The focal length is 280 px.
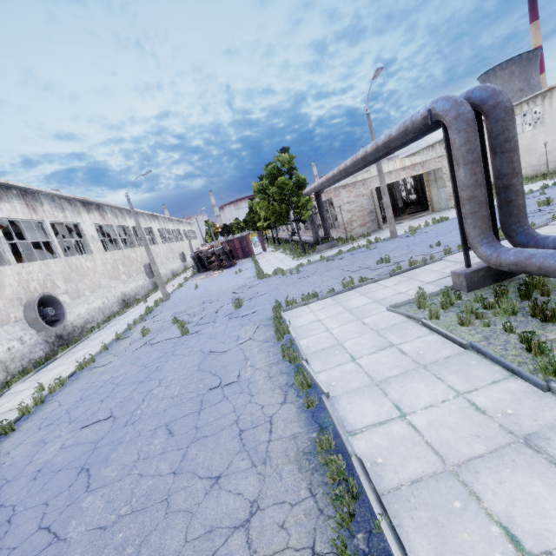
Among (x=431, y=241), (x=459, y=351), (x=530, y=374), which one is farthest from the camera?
(x=431, y=241)

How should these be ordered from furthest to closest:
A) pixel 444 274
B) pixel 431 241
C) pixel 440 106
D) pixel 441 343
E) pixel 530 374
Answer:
pixel 431 241 → pixel 444 274 → pixel 440 106 → pixel 441 343 → pixel 530 374

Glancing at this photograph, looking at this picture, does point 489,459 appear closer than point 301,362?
Yes

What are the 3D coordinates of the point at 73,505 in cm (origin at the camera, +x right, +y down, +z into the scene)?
(-344, 381, 467)

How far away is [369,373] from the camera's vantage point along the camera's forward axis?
226 inches

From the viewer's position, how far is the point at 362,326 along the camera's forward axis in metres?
7.94

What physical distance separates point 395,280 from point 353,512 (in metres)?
9.07

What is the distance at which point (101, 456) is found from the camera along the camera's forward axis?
571 cm

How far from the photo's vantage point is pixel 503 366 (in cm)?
478

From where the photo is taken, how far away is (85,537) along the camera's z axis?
402cm

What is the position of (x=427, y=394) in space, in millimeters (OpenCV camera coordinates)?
(2544, 1983, 4719)

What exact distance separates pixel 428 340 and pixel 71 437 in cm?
878

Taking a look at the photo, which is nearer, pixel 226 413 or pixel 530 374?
pixel 530 374

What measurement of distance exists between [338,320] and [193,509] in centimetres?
615

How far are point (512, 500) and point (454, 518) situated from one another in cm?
64

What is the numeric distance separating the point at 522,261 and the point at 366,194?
21407 millimetres

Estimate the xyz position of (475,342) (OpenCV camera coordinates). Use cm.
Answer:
(405, 133, 570)

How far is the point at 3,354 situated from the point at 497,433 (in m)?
18.0

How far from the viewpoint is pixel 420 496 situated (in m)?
3.24

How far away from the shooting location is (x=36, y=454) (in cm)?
649

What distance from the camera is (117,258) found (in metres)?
26.6

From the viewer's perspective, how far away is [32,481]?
5578mm
